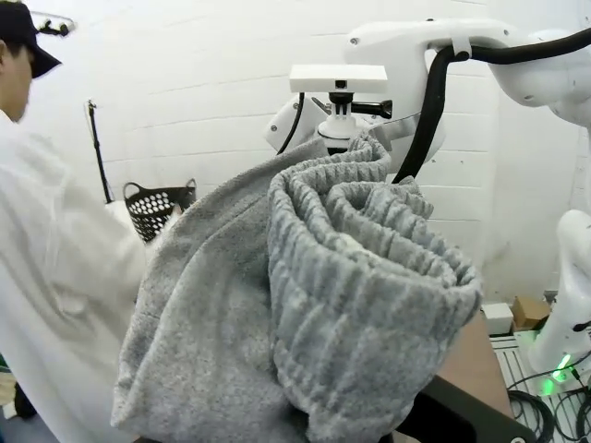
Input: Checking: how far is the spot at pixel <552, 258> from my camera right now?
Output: Looking through the camera, the spot at pixel <552, 258> is about 5.1 ft away.
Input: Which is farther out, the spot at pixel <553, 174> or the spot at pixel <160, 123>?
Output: Between the spot at pixel <160, 123> and the spot at pixel <553, 174>, the one that lies farther from the camera is the spot at pixel <160, 123>.
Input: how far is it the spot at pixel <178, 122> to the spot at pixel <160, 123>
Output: distance from the spot at pixel <178, 122> to the spot at pixel <160, 123> is roughly 0.4 ft
